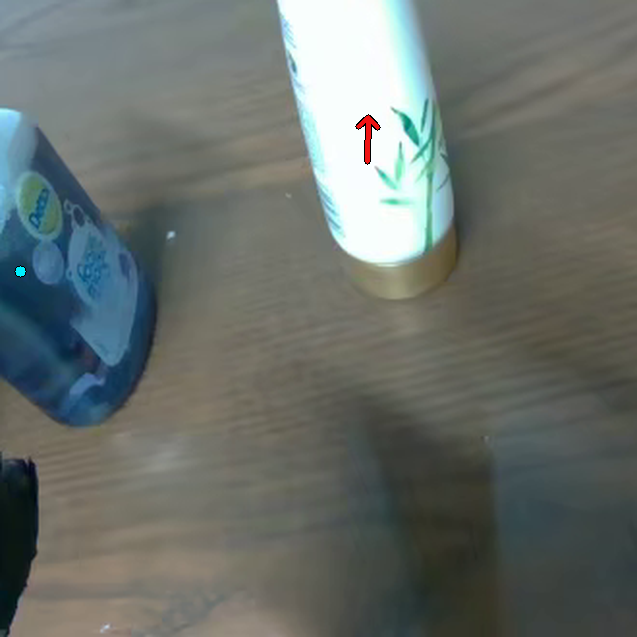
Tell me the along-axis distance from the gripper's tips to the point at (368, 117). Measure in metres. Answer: I'd say 0.116 m.
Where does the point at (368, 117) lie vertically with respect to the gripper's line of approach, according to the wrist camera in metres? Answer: Should be 0.040 m up.
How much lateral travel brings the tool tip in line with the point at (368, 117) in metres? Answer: It comes to 0.007 m to the right.
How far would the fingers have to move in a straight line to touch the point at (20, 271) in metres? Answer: That's about 0.149 m.
